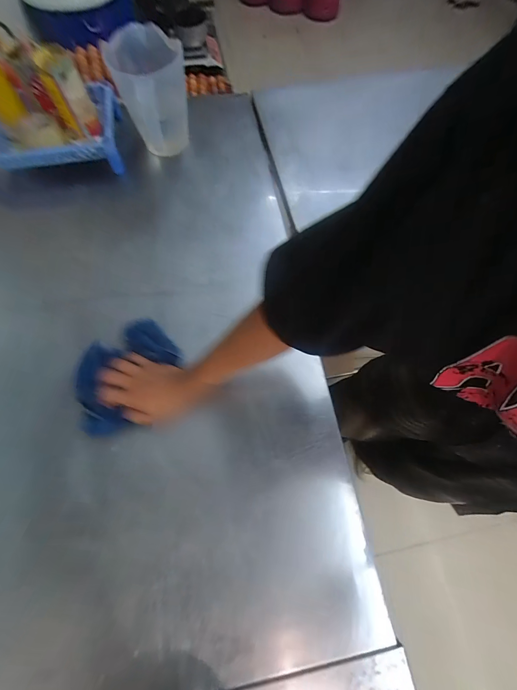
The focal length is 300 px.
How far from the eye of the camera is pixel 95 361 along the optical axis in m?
0.484

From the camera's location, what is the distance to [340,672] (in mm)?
382

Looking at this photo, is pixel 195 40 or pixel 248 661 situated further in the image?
pixel 195 40

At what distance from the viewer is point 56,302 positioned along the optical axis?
0.552 metres

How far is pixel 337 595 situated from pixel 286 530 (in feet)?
0.334

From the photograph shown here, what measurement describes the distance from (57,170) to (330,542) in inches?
35.74

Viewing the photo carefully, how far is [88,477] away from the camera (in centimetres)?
46.1

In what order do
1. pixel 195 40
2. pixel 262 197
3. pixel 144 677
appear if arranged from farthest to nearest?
pixel 195 40 → pixel 262 197 → pixel 144 677

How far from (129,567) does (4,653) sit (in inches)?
6.99

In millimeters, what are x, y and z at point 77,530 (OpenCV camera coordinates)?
(-264, 271, 435)

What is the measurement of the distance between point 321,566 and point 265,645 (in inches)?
4.60

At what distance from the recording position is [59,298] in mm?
552

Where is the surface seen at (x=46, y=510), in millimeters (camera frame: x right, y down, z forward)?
(-323, 252, 454)

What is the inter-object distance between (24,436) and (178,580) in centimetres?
35.7

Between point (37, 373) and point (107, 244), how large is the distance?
278 millimetres

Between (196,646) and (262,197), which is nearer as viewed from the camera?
(196,646)

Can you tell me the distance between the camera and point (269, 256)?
13.57 inches

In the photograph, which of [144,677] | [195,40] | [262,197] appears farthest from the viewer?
[195,40]

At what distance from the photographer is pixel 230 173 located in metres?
0.696

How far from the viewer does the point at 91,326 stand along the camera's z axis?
562 mm

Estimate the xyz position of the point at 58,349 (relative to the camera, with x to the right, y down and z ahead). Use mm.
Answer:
(-373, 8, 556)

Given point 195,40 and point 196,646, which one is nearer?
point 196,646

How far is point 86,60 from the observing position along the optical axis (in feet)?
3.970
